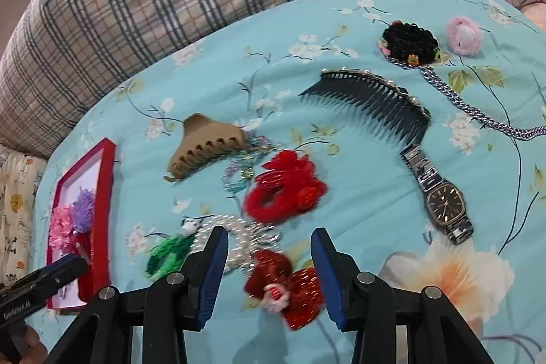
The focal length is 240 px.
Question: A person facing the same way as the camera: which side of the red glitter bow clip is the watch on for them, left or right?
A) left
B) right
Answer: B

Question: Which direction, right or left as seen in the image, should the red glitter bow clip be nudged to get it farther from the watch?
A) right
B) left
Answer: B

